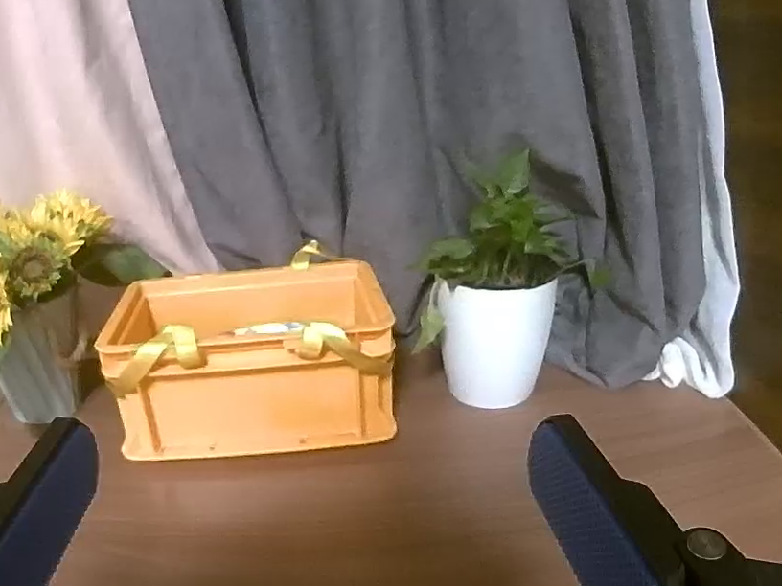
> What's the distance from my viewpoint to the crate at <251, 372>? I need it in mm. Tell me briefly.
From the lens, the crate at <251, 372> is about 552 mm away.
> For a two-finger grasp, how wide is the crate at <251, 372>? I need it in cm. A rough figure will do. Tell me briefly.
The crate at <251, 372> is approximately 28 cm in width.
